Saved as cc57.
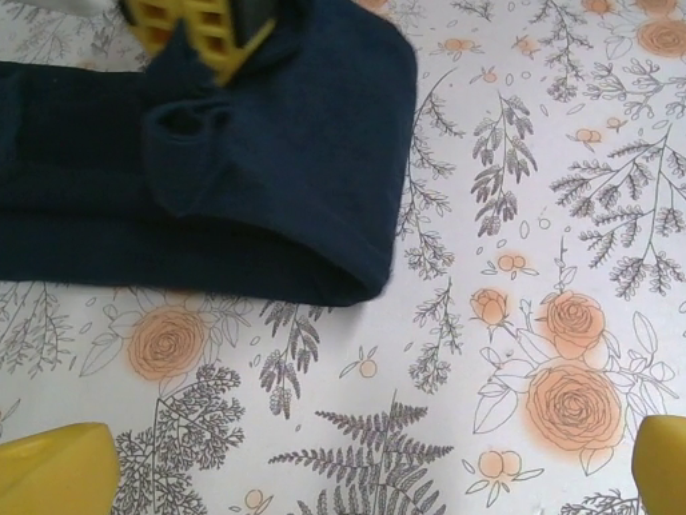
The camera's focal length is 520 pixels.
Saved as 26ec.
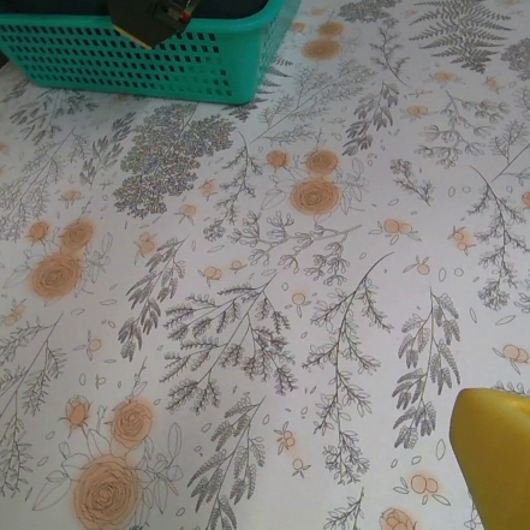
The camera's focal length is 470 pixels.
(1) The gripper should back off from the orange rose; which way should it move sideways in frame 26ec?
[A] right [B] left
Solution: A
